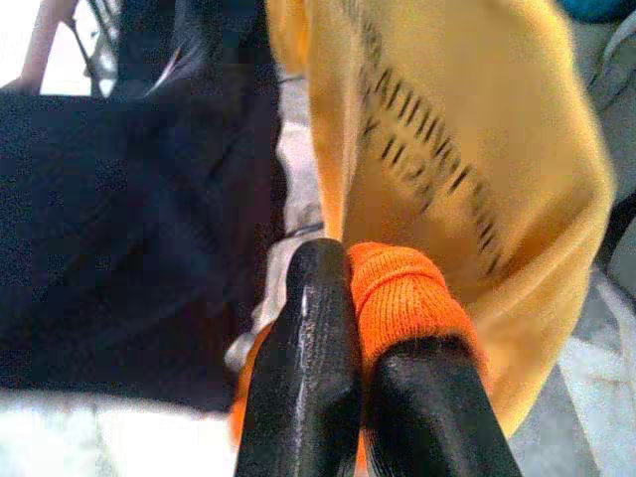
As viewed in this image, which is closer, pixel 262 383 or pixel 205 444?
pixel 262 383

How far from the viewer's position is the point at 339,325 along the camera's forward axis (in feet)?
0.204

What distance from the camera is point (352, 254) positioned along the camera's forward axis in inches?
3.23

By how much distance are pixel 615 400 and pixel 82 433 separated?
3.366ft

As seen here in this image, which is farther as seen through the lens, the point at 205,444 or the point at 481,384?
the point at 205,444

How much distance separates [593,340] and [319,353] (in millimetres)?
1035

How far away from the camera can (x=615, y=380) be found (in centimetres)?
83.4

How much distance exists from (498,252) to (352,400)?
0.151m

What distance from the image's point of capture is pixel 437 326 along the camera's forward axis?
0.198 feet

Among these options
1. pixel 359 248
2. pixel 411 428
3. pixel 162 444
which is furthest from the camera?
pixel 162 444

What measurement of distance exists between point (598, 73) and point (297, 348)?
0.978 m

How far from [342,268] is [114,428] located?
0.837 metres

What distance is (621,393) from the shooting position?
2.691 feet

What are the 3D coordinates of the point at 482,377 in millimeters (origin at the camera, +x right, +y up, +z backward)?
(24, -21, -61)

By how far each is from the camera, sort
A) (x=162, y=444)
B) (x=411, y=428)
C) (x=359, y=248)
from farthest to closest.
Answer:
(x=162, y=444), (x=359, y=248), (x=411, y=428)

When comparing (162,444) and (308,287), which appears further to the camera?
(162,444)

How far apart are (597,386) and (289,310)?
0.994 meters

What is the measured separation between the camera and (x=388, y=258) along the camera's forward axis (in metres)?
0.074

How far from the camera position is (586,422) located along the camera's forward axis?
0.781 meters

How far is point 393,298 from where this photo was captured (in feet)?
0.215

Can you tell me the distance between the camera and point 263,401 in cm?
5.6

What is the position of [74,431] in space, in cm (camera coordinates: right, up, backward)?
(-44.6, -35.0, -73.0)

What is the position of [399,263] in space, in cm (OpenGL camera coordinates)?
(1.4, -0.5, -7.2)
